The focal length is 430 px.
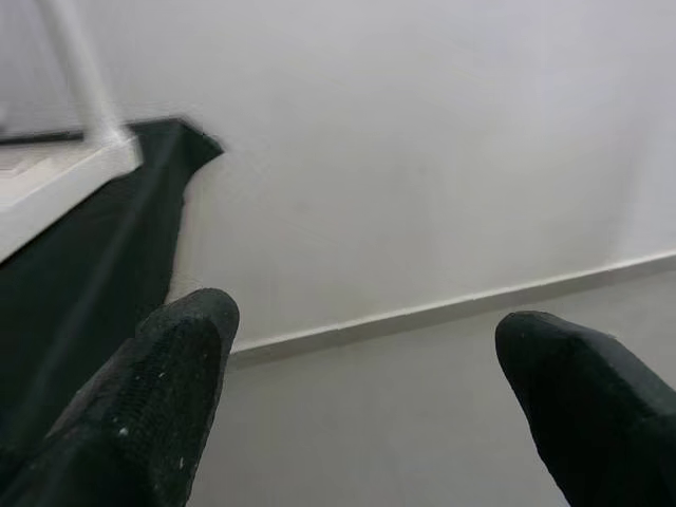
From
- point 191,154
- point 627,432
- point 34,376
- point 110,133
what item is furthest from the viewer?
point 191,154

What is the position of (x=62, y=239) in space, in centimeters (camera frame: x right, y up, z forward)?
(-25.6, 1.2, 39.3)

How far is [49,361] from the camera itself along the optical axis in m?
0.254

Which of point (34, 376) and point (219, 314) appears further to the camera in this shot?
point (34, 376)

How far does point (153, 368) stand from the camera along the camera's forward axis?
6.7 centimetres

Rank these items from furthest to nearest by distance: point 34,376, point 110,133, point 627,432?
point 110,133
point 34,376
point 627,432

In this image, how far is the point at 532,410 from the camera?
0.087m

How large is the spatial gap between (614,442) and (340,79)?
86.5 cm

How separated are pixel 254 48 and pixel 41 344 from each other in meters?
0.681

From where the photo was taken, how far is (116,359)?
6.9 cm

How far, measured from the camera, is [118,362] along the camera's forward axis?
2.68 inches

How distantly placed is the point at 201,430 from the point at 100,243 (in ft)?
1.208

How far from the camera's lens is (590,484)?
0.071 meters

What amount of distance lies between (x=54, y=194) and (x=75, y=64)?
0.153 m

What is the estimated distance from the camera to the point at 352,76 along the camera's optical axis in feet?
2.782

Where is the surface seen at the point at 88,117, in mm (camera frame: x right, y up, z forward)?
(-292, 155, 494)

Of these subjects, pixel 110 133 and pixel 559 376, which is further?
pixel 110 133

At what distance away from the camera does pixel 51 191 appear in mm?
419

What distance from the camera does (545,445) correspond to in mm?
82

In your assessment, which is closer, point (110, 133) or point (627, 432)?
point (627, 432)

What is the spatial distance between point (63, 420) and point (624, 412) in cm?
8.0

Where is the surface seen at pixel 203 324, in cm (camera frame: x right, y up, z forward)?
(-2.6, -1.4, 8.1)
